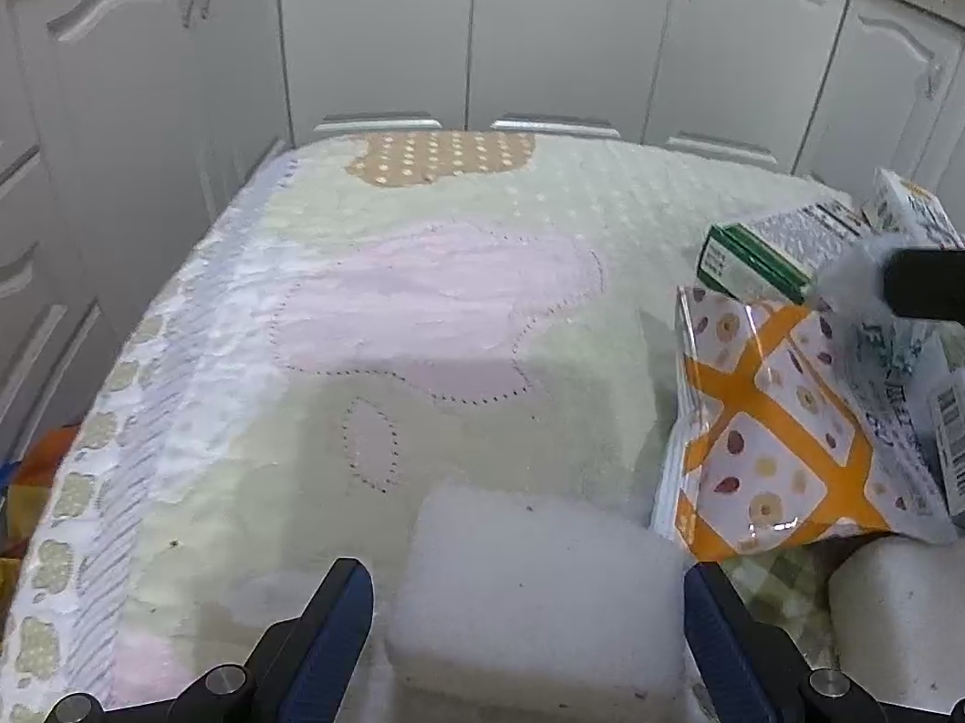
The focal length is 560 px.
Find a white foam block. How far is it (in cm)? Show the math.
Location: (534, 593)
Endpoints: (400, 584), (682, 625)
Span in pixels = sqrt((682 - 400)^2 + (625 - 584)^2) = 285 px
Physical span: about 5.6 cm
Depth = focal length * physical span / span in pixels = 560 * 5.6 / 285 = 11.0 cm
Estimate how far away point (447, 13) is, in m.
1.01
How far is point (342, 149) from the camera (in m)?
0.28
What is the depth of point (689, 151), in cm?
132.3
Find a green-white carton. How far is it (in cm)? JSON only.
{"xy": [781, 251], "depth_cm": 20.0}
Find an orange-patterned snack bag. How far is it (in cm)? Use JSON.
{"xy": [772, 433], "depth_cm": 12.5}
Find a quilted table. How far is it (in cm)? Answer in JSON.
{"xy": [389, 296], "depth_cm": 20.3}
